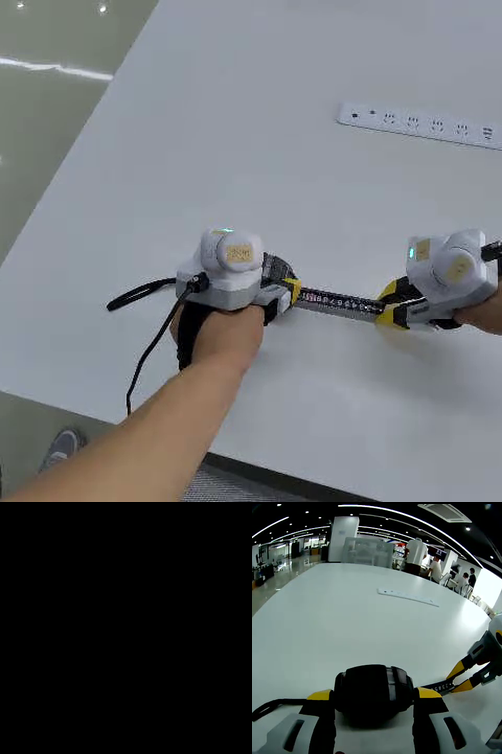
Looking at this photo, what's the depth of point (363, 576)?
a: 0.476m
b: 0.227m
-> a
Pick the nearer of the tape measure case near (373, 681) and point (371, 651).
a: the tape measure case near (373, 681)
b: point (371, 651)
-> a
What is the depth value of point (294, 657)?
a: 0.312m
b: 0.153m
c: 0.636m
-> b
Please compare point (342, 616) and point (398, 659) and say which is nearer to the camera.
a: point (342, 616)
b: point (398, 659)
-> b
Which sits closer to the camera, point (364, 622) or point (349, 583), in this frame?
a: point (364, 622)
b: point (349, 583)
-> a
